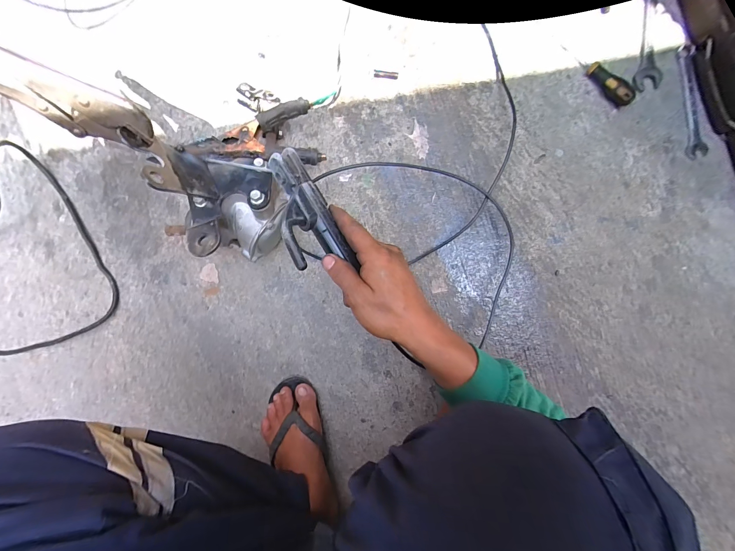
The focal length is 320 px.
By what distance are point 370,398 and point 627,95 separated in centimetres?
60.7

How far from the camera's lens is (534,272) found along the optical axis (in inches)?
19.64

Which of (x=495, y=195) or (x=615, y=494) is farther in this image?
(x=495, y=195)

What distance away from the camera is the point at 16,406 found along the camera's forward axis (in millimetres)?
627

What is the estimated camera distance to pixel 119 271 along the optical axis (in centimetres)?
58.3

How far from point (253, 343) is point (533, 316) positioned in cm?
46.9

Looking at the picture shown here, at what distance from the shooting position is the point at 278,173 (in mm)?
321

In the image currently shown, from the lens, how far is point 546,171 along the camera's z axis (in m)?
0.498

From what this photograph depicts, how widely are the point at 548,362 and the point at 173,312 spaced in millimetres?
649

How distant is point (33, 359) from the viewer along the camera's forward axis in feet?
2.017

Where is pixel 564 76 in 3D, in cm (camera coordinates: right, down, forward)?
(30.9, -31.2, 49.4)

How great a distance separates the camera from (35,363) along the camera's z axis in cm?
61.5

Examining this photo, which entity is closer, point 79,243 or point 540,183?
point 540,183

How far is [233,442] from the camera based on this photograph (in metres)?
0.563

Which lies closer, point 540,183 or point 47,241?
point 540,183

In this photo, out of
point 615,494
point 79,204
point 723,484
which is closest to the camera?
point 615,494

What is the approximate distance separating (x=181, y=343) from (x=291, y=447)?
0.901 feet

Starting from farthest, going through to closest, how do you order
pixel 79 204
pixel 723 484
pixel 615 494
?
1. pixel 79 204
2. pixel 723 484
3. pixel 615 494

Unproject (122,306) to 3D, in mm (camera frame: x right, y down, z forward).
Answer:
(-454, 57, 583)

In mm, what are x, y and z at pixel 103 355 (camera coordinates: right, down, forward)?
(-498, 150, 594)

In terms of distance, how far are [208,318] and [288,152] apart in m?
0.373

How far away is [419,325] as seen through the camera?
11.68 inches

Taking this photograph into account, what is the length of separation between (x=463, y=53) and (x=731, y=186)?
0.464 m
